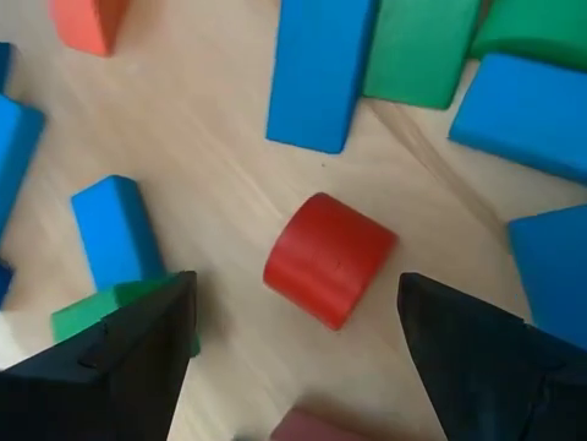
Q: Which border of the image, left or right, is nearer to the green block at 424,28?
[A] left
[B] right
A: B
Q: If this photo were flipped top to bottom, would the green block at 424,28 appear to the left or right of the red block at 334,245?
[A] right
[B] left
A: A
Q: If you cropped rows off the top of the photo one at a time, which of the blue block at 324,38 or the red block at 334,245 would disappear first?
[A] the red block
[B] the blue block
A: B
